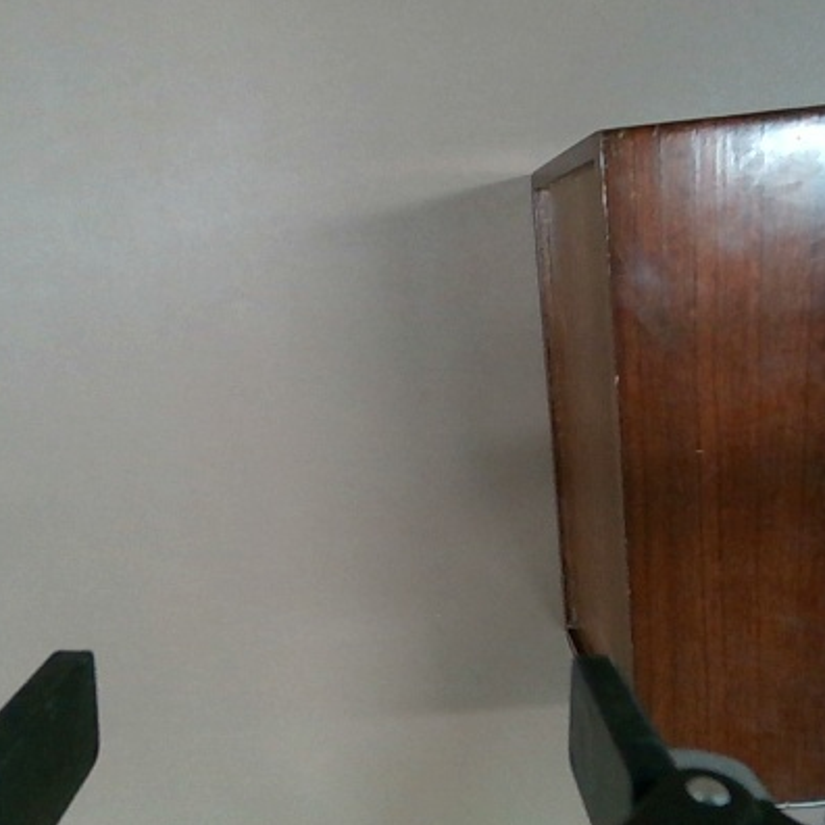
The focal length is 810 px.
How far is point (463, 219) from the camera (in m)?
0.574
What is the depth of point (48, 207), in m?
0.583
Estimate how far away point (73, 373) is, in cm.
60.3
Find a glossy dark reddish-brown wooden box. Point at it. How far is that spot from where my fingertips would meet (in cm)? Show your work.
Where the fingertips would meet: pixel (333, 697), depth ≈ 16.4 cm
Glossy dark reddish-brown wooden box: pixel (796, 298), depth ≈ 36.8 cm
Forward = object depth - fingertip depth = 36.8 - 16.4 = 20.4 cm
Right of the fingertips ≈ 20.0 cm
Down from the fingertips ≈ -10.5 cm
Distance = sqrt(forward^2 + right^2 + down^2) = sqrt(20.4^2 + 20.0^2 + (-10.5)^2) = 30.4 cm
